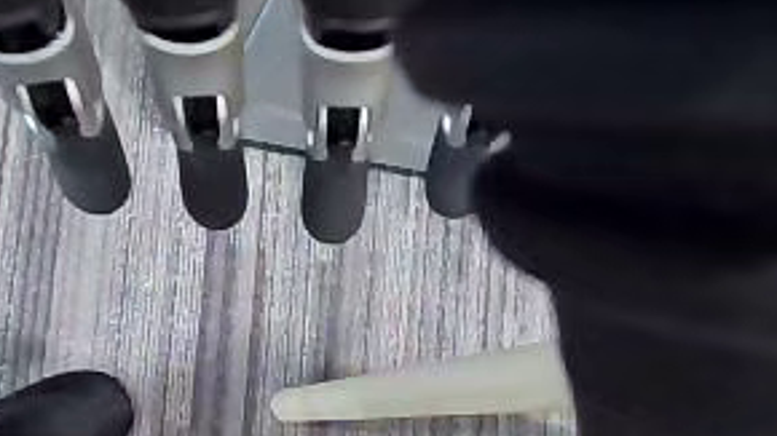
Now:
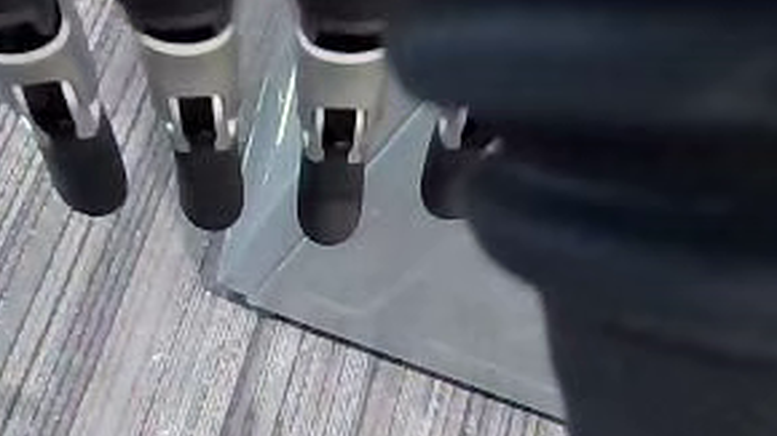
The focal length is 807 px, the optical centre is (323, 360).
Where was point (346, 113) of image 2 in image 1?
on the gripper
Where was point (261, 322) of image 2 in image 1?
hidden
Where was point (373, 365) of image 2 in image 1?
hidden
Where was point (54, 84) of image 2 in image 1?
on the gripper
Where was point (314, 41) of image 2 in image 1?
on the gripper
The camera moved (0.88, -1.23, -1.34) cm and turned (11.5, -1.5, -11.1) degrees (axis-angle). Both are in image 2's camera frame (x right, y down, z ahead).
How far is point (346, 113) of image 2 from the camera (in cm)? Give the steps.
Same point in image 1: it moves with the camera, so can't triangulate
Estimated depth: about 16.5 cm
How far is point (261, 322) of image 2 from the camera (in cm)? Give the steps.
Same point in image 1: hidden, so can't triangulate
Estimated depth: about 61.4 cm
